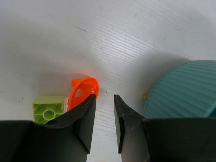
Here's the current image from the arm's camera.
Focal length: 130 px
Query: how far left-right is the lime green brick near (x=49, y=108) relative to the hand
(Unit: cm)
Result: 6.0 cm to the left
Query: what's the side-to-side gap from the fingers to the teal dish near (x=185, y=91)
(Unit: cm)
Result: 7.6 cm to the right
